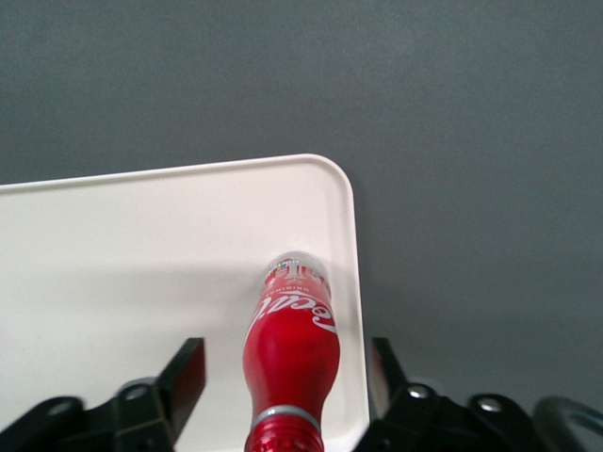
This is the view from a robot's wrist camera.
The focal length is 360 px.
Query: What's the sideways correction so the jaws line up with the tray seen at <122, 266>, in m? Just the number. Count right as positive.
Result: -0.135
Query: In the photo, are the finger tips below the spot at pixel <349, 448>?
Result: no
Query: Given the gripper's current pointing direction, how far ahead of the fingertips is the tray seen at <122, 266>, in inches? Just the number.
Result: 5.2
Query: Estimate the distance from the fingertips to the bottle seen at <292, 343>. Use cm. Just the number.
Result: 0.7
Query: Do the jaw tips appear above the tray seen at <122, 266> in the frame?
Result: no
